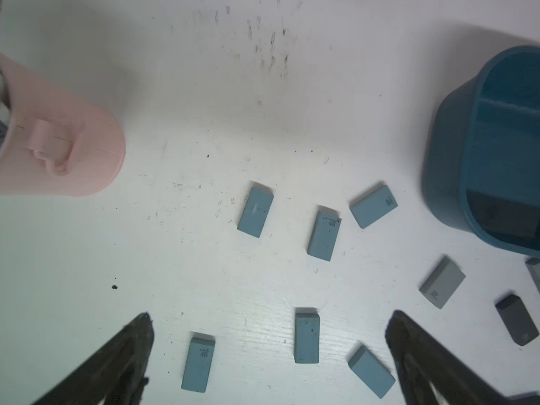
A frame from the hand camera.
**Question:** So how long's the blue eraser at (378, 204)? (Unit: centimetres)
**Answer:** Around 4.6 cm, longest side.

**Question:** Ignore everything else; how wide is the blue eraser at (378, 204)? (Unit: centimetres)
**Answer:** The blue eraser at (378, 204): about 2.6 cm.

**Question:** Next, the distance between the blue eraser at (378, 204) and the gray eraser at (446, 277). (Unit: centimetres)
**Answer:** ~10.4 cm

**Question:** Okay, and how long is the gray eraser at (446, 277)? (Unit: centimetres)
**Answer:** About 4.6 cm.

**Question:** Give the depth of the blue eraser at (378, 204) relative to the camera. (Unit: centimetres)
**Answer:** The blue eraser at (378, 204) sits about 25.1 cm away.

